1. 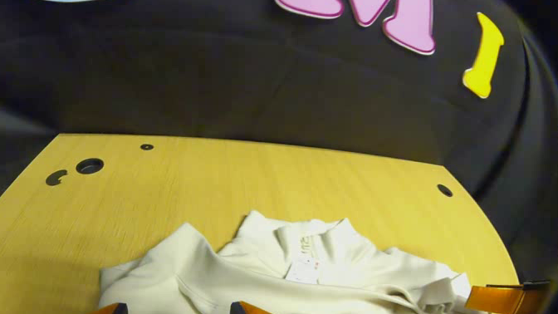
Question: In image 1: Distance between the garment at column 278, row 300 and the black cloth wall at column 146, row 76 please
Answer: Approximately 39.9 centimetres.

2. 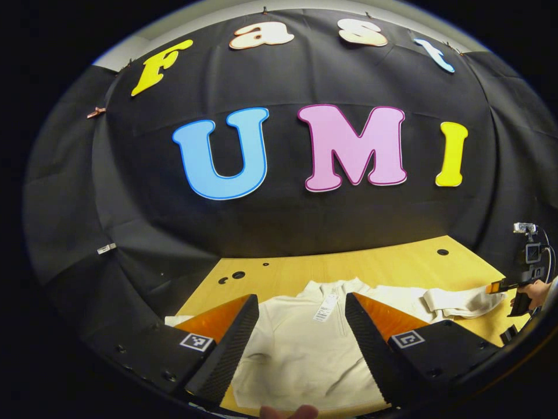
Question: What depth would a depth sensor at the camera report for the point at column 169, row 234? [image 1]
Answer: Approximately 31.6 centimetres.

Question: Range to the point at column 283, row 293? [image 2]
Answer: Approximately 53.6 centimetres.

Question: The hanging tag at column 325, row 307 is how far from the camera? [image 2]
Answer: Approximately 43.7 centimetres.

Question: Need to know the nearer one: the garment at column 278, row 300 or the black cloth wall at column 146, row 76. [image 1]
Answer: The garment.

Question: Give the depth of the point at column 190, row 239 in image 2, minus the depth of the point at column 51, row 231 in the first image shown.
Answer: 47.3 centimetres.

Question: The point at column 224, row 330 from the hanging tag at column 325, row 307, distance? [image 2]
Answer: Approximately 44.6 centimetres.

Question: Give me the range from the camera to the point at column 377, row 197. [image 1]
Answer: Approximately 52.8 centimetres.

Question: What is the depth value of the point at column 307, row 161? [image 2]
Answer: Approximately 54.6 centimetres.

